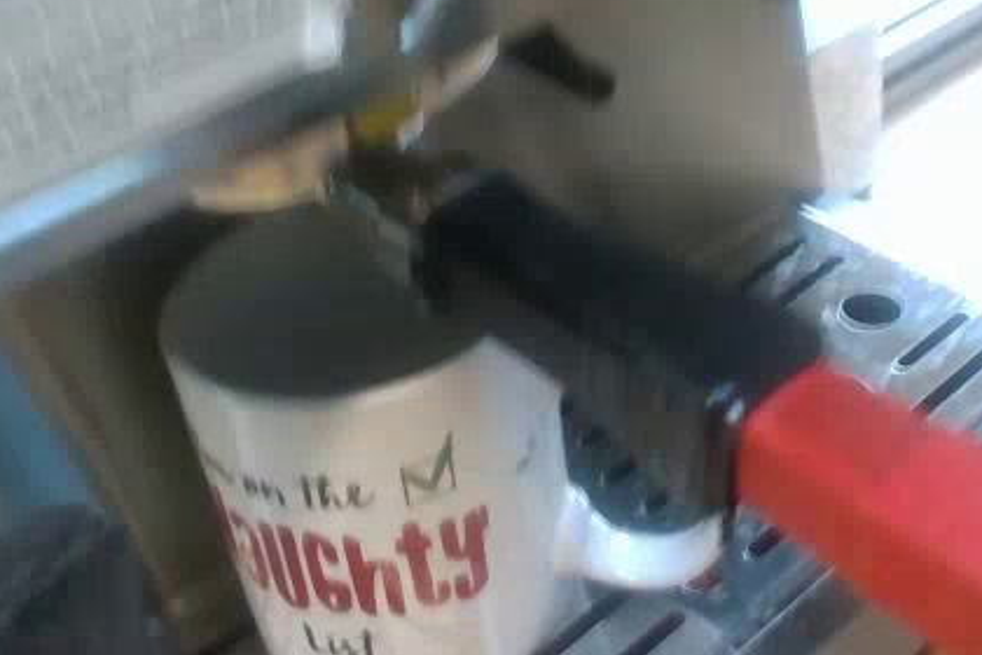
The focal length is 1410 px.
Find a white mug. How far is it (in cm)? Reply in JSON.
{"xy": [407, 522], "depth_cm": 29.3}
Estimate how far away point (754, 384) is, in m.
0.197
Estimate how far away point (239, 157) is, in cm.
19.5
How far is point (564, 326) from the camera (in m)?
0.214
